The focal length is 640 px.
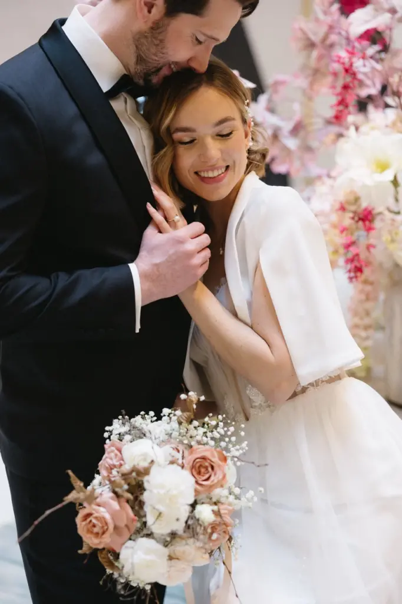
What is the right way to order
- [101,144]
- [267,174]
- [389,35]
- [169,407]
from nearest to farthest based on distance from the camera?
[101,144] < [169,407] < [389,35] < [267,174]

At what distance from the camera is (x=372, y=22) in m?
1.94

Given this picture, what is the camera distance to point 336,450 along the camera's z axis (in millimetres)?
1456

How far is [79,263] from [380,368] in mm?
1721

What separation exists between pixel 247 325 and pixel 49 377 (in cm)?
43

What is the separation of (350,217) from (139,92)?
100 centimetres

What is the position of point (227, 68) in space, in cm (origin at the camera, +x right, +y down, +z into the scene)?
(6, -52, 141)

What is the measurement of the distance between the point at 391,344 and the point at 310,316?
1.16 m

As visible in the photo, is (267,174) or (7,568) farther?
(267,174)

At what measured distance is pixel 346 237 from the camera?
2.14 metres

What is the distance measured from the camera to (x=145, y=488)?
0.99 meters

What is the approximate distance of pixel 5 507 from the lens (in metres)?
2.35

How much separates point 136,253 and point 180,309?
19 cm

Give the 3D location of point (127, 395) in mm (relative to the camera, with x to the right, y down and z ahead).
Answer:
(-156, 199, 1361)

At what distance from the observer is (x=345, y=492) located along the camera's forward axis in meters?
1.42

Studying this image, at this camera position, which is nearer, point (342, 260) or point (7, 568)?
point (7, 568)

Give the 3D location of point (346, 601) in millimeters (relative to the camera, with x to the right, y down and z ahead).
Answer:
(303, 623, 1330)

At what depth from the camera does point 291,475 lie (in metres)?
1.45

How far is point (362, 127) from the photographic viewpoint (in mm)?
2002

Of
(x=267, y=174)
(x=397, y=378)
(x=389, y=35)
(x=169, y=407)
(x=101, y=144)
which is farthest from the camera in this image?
(x=267, y=174)

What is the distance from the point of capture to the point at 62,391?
1.31m

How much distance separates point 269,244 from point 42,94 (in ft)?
1.80

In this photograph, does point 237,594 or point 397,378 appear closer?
point 237,594
